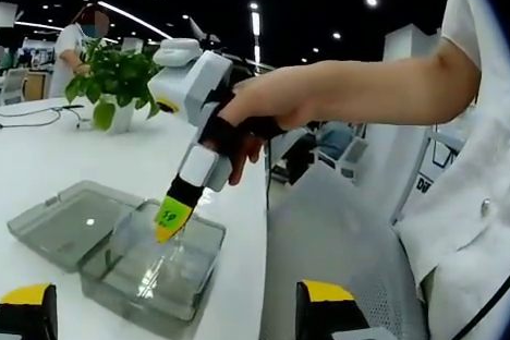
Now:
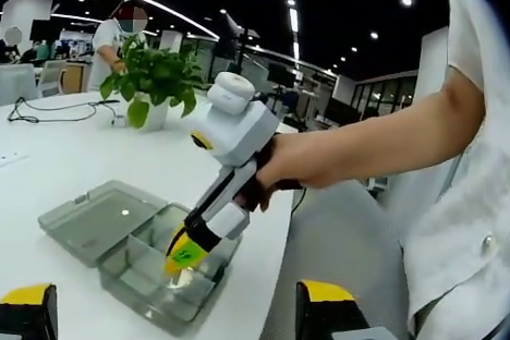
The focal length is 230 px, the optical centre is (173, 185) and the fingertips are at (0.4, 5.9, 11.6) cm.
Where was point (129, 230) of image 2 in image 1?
[107, 229]
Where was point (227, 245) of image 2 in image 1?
[211, 237]
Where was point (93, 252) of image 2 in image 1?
[71, 256]
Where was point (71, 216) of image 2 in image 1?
[43, 219]
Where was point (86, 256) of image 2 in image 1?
[64, 261]
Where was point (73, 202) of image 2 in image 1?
[44, 204]
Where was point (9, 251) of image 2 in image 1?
out of view
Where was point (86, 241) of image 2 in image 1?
[62, 245]
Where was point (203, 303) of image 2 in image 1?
[196, 301]
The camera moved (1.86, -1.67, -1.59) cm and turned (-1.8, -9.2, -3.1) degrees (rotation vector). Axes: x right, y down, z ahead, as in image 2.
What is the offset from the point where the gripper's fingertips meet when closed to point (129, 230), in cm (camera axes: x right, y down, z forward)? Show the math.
In image 1: (107, 229)
Lens distortion: too large to triangulate
Depth by eye ≈ 29.9 cm
Right of the camera ≈ -6.0 cm
Down from the camera ≈ 6.0 cm
Offset = (right, down, depth) - fingertips = (-6.0, 6.0, 29.9) - (0.4, 5.9, 11.6) = (-6.4, 0.1, 18.3) cm
If I closed now, would that point be between the fingertips? no
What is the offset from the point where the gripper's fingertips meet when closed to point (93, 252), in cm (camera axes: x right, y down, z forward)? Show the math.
In image 1: (71, 256)
Lens distortion: too large to triangulate
Depth by eye ≈ 24.9 cm
Right of the camera ≈ -9.4 cm
Down from the camera ≈ 7.8 cm
Offset = (right, down, depth) - fingertips = (-9.4, 7.8, 24.9) - (0.4, 5.9, 11.6) = (-9.8, 1.9, 13.3) cm
If I closed now, would that point be between the fingertips? no
